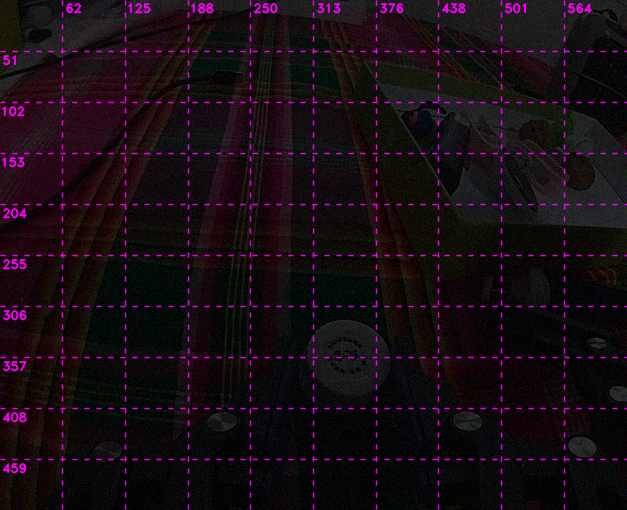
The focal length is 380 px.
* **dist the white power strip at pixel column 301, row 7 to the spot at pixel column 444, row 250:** 36.3 centimetres
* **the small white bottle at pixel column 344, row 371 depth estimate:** 11.0 centimetres
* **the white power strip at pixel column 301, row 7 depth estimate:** 36.9 centimetres
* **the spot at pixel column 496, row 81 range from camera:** 36.0 centimetres
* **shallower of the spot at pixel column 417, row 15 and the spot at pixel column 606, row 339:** the spot at pixel column 606, row 339
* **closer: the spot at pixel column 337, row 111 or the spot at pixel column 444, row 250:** the spot at pixel column 444, row 250
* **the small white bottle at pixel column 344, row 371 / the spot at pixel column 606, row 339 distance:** 9.0 centimetres
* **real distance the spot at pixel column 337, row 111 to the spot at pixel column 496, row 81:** 24.4 centimetres
